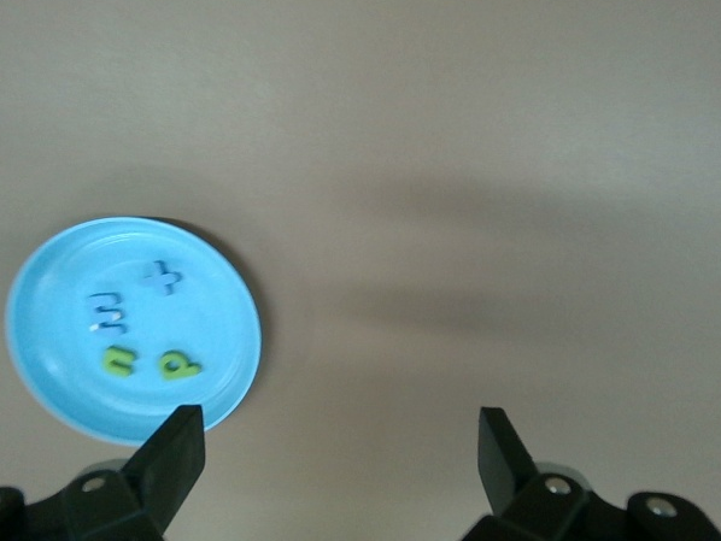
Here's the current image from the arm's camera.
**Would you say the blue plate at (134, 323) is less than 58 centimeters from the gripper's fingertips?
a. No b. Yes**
b.

